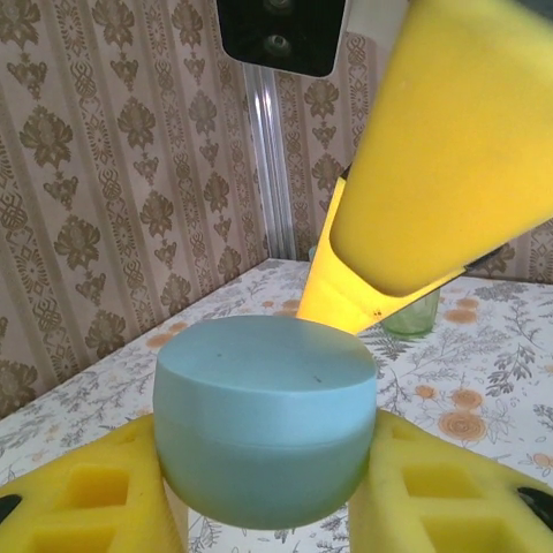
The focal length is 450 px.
<question>Before the grasp: does the light-blue oval charging case at (266, 421) fit within a 0.6 inches grip aperture?</question>
<answer>No.</answer>
